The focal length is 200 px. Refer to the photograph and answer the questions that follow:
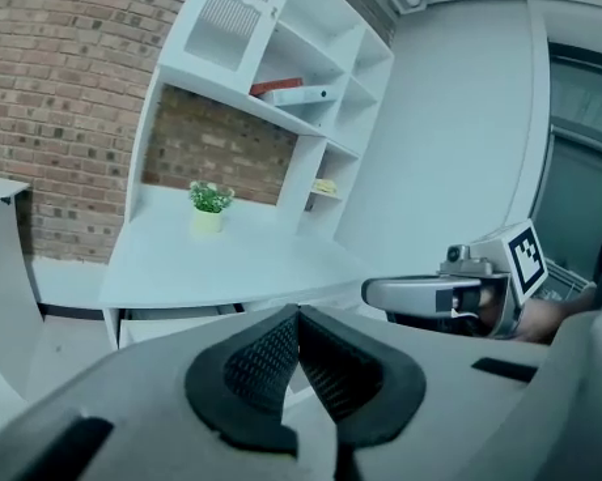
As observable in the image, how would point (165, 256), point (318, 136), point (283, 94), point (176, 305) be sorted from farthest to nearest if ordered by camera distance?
1. point (318, 136)
2. point (283, 94)
3. point (165, 256)
4. point (176, 305)

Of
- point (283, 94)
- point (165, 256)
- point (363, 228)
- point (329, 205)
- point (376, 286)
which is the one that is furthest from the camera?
point (363, 228)

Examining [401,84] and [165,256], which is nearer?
[165,256]

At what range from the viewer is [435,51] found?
0.815m

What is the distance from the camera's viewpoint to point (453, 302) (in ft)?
0.480

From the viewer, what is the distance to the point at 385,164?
3.869 feet

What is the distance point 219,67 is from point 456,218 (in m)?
1.238

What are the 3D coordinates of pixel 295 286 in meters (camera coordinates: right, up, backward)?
(-0.018, -0.143, -0.607)

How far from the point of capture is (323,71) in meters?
0.733

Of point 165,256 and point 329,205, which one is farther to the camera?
point 329,205

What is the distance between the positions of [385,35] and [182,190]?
1831mm

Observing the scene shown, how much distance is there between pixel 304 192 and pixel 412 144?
2.537 ft

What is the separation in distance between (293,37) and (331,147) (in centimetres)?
52.4

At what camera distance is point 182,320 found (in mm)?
476

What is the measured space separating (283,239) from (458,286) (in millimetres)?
789

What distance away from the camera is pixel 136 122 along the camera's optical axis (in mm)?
583

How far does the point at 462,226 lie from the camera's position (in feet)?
2.836

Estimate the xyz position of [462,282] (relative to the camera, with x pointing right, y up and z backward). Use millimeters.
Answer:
(137, -41, -144)

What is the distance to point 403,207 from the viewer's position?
1102mm

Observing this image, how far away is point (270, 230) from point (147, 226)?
52.9cm

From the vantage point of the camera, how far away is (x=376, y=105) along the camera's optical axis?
2.914 ft

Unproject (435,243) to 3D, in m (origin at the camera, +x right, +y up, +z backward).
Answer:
(0.730, -0.038, -0.976)

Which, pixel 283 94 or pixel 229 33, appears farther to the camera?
pixel 283 94
